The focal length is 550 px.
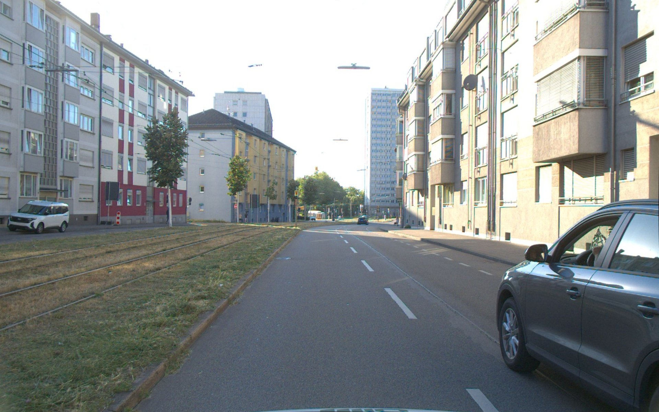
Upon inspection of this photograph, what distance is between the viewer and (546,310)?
15.0ft

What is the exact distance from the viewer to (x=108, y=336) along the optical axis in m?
6.24

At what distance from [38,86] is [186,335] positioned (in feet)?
125

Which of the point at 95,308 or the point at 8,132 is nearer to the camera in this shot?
the point at 95,308

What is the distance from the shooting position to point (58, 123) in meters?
41.4

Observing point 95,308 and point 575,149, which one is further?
point 575,149

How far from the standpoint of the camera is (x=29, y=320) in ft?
23.0

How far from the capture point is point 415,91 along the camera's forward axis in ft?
151

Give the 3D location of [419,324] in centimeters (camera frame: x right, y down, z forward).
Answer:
(115, 157, 751)

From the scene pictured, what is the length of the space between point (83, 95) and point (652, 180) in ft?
142

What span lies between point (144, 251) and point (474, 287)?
12.2 m

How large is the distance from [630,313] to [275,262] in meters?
13.3

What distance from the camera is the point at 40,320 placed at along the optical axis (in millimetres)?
7158

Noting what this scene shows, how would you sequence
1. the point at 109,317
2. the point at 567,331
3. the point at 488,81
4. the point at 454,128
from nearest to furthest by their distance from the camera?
the point at 567,331 → the point at 109,317 → the point at 488,81 → the point at 454,128

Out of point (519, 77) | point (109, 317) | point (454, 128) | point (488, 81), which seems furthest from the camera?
point (454, 128)

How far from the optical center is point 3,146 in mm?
35185

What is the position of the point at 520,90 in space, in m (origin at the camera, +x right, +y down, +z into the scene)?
(7.90, -4.54, 23.54)

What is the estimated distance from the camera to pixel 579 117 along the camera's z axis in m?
16.3

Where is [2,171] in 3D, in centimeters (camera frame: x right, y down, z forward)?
(-2091, -185, 3492)

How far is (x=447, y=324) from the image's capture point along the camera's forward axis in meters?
7.54

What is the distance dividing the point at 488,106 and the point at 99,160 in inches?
1371

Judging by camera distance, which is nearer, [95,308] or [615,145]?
[95,308]

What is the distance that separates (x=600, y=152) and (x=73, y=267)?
14.8 meters
